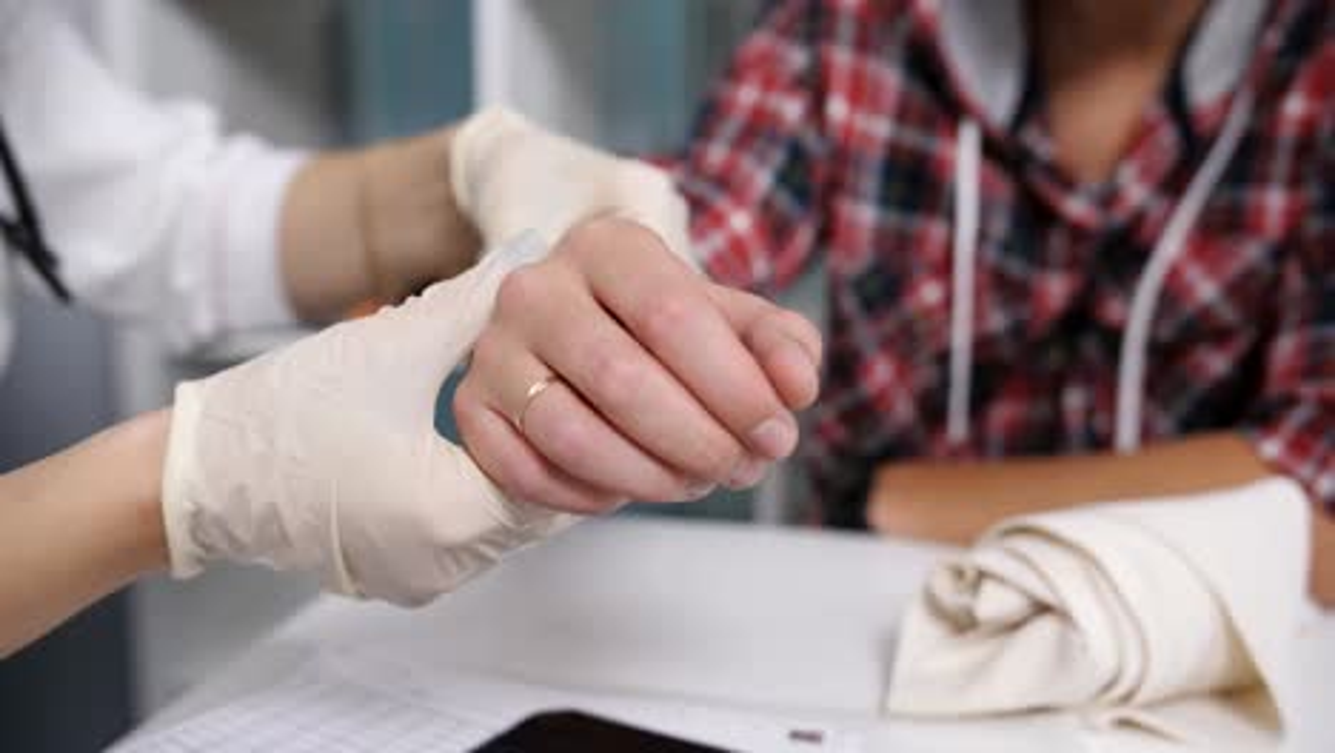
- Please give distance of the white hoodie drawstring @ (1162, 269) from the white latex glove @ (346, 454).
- 0.451 meters
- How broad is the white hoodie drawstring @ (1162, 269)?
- 0.010 meters
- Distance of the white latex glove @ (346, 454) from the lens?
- 0.517 meters
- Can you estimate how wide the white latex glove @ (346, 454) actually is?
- 0.086 meters
